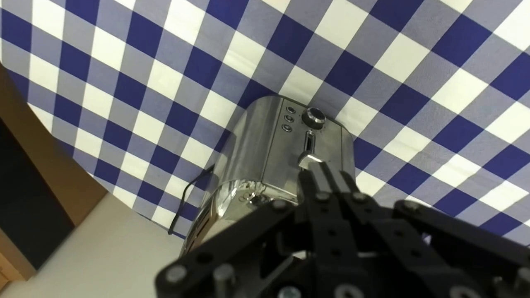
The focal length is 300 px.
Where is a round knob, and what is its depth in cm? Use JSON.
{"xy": [313, 117], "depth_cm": 34.6}
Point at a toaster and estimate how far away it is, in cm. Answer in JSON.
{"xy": [286, 137], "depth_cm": 32.3}
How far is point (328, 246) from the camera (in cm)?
9.2
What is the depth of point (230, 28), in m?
0.359
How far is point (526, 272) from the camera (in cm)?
9.0
